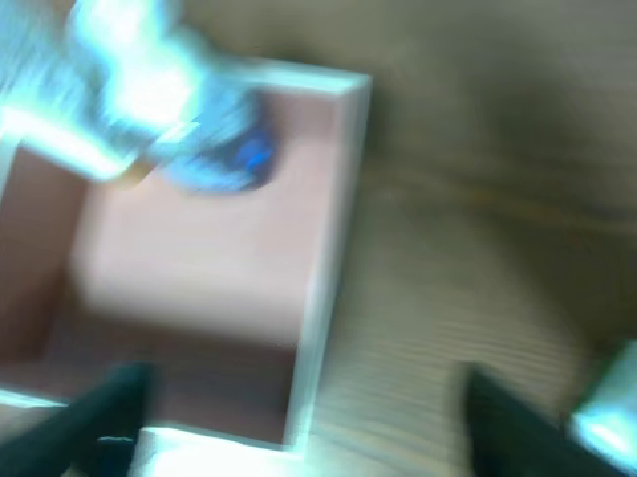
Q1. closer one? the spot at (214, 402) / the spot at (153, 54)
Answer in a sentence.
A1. In the comparison between the spot at (214, 402) and the spot at (153, 54), the closer to the camera is the spot at (153, 54).

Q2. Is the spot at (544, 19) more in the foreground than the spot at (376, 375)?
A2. No.

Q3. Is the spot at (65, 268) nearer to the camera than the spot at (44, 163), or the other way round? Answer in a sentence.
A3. In the depth comparison of the spot at (44, 163) and the spot at (65, 268), the closer one is the spot at (44, 163).

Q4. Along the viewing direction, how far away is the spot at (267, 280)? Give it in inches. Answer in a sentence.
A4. The picture puts the spot at (267, 280) at a depth of 11.8 inches.

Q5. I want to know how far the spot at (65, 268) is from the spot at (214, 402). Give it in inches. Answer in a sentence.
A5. The 3D distance between the spot at (65, 268) and the spot at (214, 402) comes to 5.7 inches.

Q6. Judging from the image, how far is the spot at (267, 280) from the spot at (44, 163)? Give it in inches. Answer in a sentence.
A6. The spot at (44, 163) lies at a distance from the spot at (267, 280) of about 6.4 inches.

